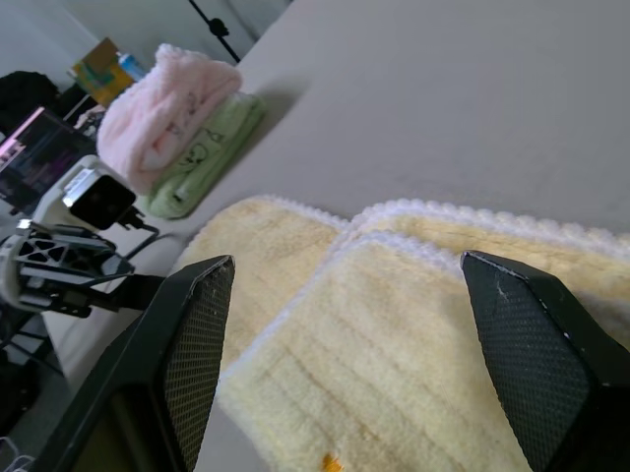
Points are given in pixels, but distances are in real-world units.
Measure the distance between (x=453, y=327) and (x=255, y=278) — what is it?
128mm

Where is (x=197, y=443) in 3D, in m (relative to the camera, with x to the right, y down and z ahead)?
(-0.021, 0.039, 0.071)

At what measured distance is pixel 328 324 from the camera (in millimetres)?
146

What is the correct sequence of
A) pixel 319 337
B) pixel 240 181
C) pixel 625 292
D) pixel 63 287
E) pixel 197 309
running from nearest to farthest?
pixel 197 309 → pixel 625 292 → pixel 319 337 → pixel 63 287 → pixel 240 181

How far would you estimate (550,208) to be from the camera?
15.3 centimetres

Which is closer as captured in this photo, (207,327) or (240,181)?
(207,327)

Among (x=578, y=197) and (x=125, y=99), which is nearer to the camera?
(x=578, y=197)

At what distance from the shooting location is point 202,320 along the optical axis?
7.6 cm

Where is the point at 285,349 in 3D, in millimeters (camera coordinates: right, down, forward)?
(-10, 44, 149)

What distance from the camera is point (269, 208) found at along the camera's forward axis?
0.834ft

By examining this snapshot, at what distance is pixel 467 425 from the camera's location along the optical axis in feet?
0.34

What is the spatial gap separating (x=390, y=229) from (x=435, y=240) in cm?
1.8

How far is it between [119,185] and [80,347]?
173 millimetres

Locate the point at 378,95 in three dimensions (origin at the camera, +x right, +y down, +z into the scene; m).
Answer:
(0.050, -0.103, 0.285)

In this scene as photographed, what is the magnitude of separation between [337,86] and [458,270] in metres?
0.26

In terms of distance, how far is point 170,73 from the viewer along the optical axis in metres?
0.35

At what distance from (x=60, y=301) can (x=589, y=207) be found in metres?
0.30

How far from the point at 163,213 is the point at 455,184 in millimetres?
296

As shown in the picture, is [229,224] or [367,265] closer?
[367,265]

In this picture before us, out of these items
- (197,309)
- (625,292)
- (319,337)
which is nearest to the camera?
(197,309)

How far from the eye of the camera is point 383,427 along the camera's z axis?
0.11 m

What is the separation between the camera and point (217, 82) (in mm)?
375

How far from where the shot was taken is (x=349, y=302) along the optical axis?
145mm
